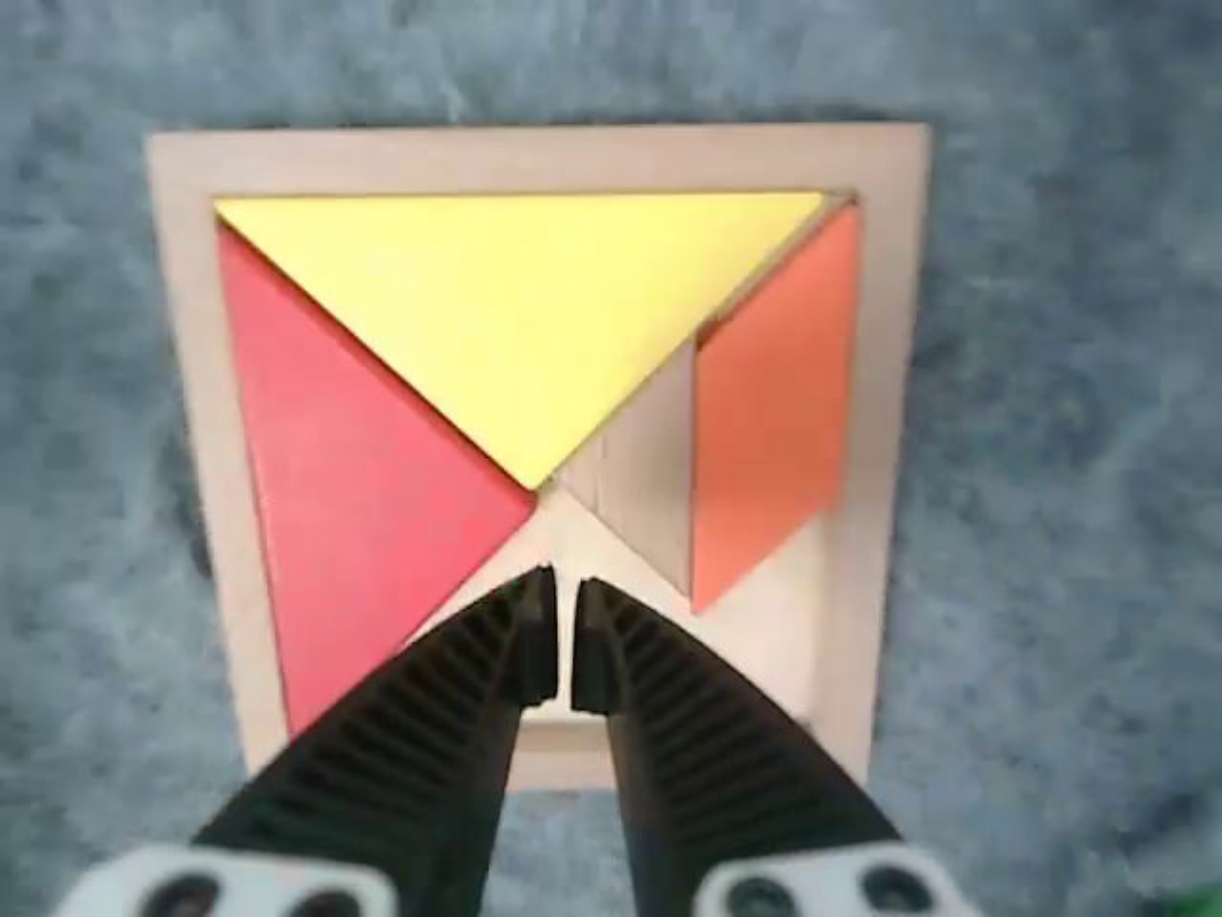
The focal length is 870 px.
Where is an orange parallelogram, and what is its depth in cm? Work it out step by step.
Location: (774, 423)
Endpoints: (694, 403), (848, 413)
Size in pixels = √((848 - 694)² + (413 - 403)²) = 154 px
Real size ≈ 2.6 cm
Depth = focal length · real size / size in pixels = 870 · 2.6 / 154 = 14.7 cm
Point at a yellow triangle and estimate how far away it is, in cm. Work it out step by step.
Location: (526, 308)
Endpoints: (527, 196), (530, 488)
Size in pixels = √((530 - 527)² + (488 - 196)²) = 292 px
Real size ≈ 4.9 cm
Depth = focal length · real size / size in pixels = 870 · 4.9 / 292 = 14.6 cm
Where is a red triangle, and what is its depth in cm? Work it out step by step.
Location: (354, 505)
Endpoints: (255, 480), (474, 448)
Size in pixels = √((474 - 255)² + (480 - 448)²) = 221 px
Real size ≈ 4.0 cm
Depth = focal length · real size / size in pixels = 870 · 4.0 / 221 = 15.7 cm
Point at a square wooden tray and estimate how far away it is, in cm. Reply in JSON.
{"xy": [537, 157], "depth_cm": 14.1}
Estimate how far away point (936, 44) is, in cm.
13.8
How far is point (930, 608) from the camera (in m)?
0.166
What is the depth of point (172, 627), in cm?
17.2
